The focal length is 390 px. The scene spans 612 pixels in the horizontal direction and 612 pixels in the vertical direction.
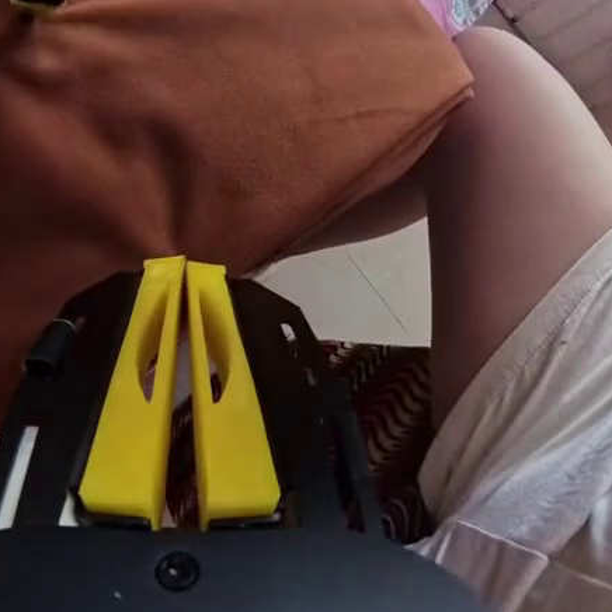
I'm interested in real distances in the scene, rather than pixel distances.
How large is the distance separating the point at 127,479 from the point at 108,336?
0.036m

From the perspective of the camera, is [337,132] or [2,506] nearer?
[2,506]

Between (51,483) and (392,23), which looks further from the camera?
(392,23)

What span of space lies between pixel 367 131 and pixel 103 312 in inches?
6.92

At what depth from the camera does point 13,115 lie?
0.391 feet

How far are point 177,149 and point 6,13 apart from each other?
0.368ft

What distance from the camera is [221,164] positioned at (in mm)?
169

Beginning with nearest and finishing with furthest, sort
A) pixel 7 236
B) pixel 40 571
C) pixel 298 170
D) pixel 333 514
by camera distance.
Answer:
pixel 40 571 < pixel 333 514 < pixel 7 236 < pixel 298 170

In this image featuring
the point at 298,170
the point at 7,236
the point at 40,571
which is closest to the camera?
the point at 40,571

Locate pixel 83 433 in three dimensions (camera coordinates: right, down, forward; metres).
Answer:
(-0.040, 0.025, 0.064)

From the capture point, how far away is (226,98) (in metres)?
0.168

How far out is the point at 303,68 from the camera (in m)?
0.187

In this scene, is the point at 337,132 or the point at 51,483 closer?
the point at 51,483

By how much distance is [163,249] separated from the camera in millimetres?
161

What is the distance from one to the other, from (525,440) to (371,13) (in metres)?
0.272

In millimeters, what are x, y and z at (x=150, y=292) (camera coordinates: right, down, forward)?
(-41, -3, 100)

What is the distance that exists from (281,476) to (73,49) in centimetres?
18.4

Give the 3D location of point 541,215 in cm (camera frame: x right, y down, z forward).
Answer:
(16.4, -5.5, 24.8)

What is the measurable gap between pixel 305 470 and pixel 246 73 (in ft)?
0.584

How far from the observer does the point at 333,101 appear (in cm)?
19.6

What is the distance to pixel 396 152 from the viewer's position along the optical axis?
0.225 m

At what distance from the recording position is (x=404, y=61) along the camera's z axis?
0.220 m

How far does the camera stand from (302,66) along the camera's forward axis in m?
0.187
